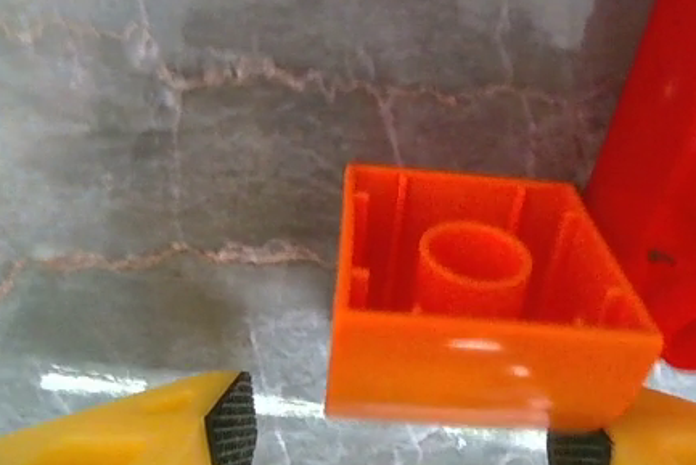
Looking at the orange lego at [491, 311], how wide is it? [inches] The orange lego at [491, 311]: about 1.2 inches.
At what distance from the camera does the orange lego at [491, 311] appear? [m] That's 0.066 metres.
